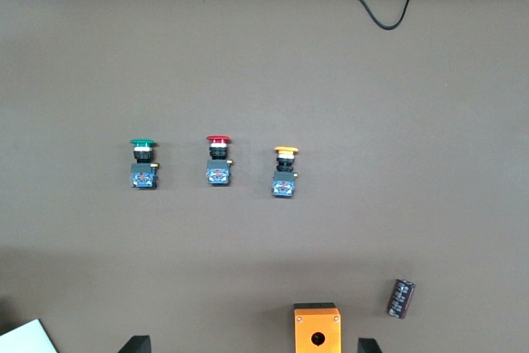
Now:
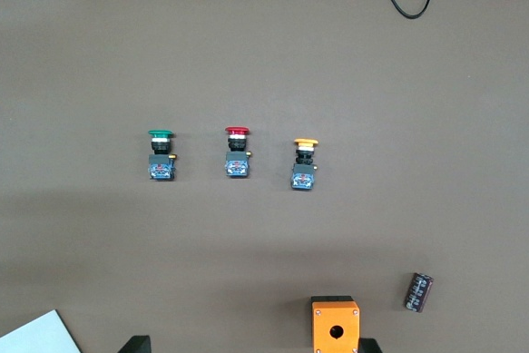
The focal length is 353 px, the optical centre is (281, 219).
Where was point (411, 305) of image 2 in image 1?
[393, 311]
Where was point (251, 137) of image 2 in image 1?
[233, 145]
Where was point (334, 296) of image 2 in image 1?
[316, 303]
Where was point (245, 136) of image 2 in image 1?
[226, 145]
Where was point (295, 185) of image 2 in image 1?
[276, 192]
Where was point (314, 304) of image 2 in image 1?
[296, 311]
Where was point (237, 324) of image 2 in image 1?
[220, 332]
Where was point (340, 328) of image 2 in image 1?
[322, 335]
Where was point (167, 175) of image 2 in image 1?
[149, 184]
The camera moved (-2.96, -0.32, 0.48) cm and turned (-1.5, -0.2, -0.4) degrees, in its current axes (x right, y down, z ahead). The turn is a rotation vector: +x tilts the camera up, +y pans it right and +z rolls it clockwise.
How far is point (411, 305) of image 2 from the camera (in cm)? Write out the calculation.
Match in image 1: (393, 311)
Lens distortion: small
With the camera's turn undone = (393, 311) rotated by (1.5, 0.2, 0.4) degrees = (393, 302)
Disparity in x = 393 - 411 = -18 px
Pixels from centre = 393 - 281 = 112 px
Depth = (focal length · move right - pixels from centre · move ahead) / disparity = (353 · (-2.96) - 112 · 0.48) / (-18) = (-1044.88 - 53.76) / (-18) = -1098.64 / (-18) = 61.0 cm
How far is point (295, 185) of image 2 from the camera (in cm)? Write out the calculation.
Match in image 1: (276, 192)
Lens distortion: small
With the camera's turn undone = (276, 192) rotated by (1.5, 0.2, 0.4) degrees = (277, 183)
Disparity in x = 277 - 295 = -18 px
Pixels from centre = 277 - 281 = -4 px
Depth = (focal length · move right - pixels from centre · move ahead) / disparity = (353 · (-2.96) - (-4) · 0.48) / (-18) = (-1044.88 - (-1.92)) / (-18) = -1042.96 / (-18) = 57.9 cm
